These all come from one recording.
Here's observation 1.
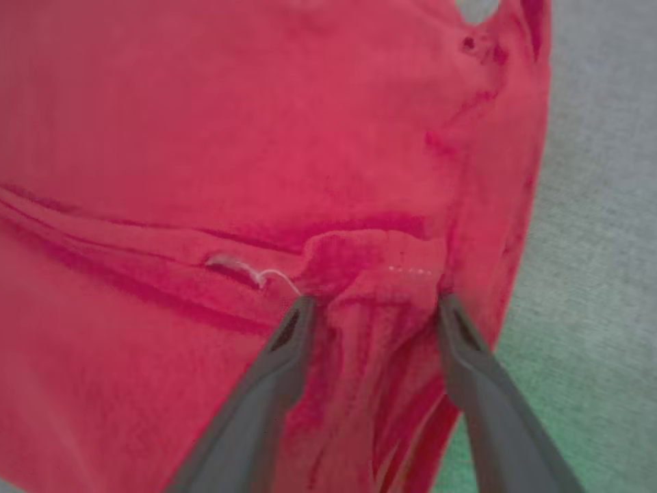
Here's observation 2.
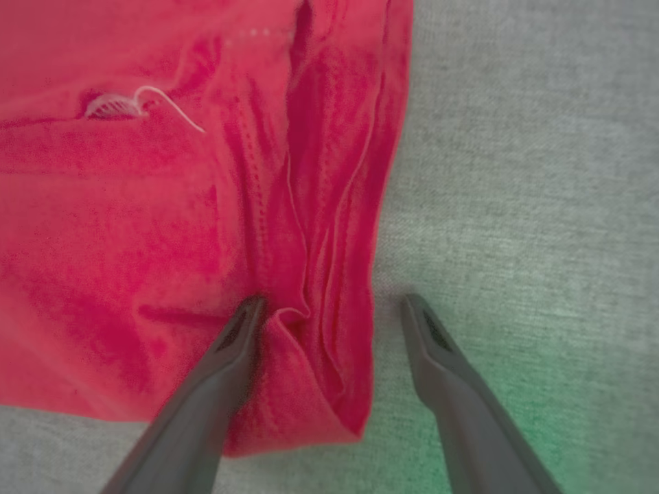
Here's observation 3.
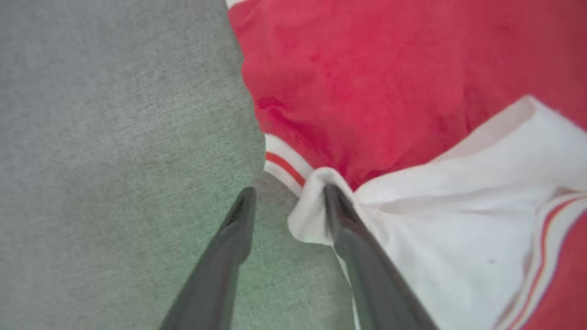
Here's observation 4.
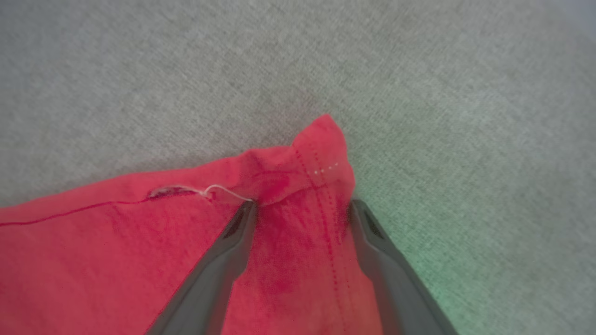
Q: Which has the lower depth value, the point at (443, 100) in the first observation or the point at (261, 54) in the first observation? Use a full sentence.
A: Between the point at (443, 100) in the first observation and the point at (261, 54) in the first observation, the one closer to the camera is the point at (443, 100) in the first observation.
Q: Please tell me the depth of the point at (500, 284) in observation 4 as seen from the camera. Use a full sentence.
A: By my estimate, the point at (500, 284) in observation 4 is 0.109 metres from the camera.
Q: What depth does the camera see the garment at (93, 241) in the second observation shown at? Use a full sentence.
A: The garment at (93, 241) in the second observation shown lies at roughly 0.105 metres from the camera.
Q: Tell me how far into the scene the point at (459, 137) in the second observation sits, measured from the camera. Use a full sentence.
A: The point at (459, 137) in the second observation sits 0.096 metres from the camera.
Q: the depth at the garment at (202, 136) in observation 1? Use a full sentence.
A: By my estimate, the garment at (202, 136) in observation 1 is 0.135 metres from the camera.
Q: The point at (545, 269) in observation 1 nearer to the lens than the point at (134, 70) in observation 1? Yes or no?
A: Yes
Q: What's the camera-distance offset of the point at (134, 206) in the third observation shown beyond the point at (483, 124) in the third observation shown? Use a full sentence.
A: Relative to the point at (483, 124) in the third observation shown, the point at (134, 206) in the third observation shown is further back by 0.021 metres.
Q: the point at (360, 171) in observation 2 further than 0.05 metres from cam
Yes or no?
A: Yes
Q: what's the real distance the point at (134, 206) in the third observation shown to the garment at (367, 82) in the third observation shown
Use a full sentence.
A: In the real scene, the point at (134, 206) in the third observation shown and the garment at (367, 82) in the third observation shown are separated by 0.141 metres, point to point.
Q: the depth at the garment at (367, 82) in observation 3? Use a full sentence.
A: The garment at (367, 82) in observation 3 is at a depth of 0.108 metres.
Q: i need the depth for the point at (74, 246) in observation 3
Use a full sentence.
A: The point at (74, 246) in observation 3 lies at roughly 0.128 metres from the camera.
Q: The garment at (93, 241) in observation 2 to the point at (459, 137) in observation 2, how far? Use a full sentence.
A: The segment joining the garment at (93, 241) in observation 2 and the point at (459, 137) in observation 2 has a length of 0.117 metres.
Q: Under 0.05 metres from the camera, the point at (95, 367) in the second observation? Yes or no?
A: No
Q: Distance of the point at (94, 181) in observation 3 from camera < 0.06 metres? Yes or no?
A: No
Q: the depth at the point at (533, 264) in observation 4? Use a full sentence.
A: The camera depth at the point at (533, 264) in observation 4 is 0.107 metres.
